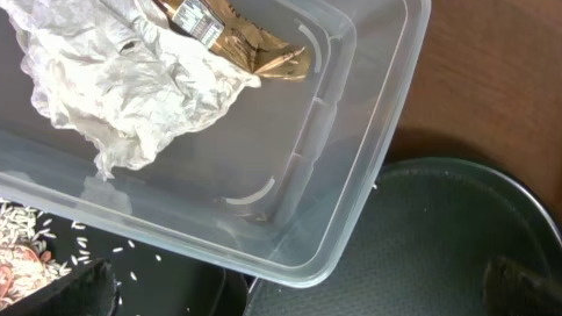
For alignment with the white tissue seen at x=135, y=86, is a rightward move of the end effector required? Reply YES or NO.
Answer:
NO
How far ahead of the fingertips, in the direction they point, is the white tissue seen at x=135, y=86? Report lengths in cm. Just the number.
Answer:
14.7
